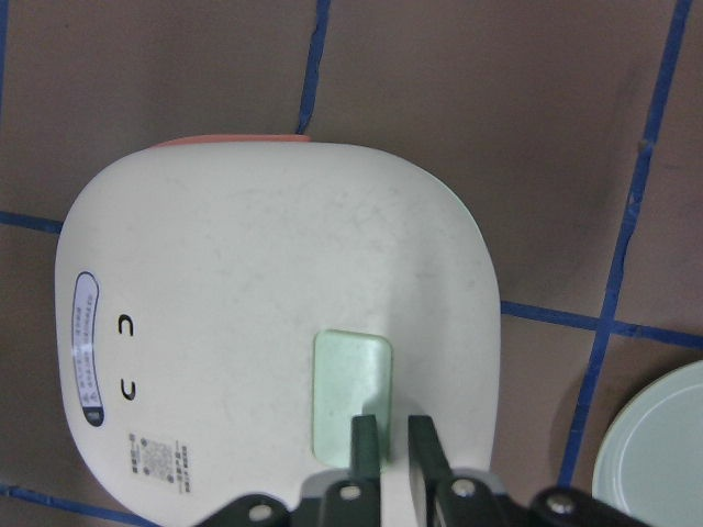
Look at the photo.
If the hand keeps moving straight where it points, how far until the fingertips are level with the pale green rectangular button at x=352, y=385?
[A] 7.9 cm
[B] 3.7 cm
B
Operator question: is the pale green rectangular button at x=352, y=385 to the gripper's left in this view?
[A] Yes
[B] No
A
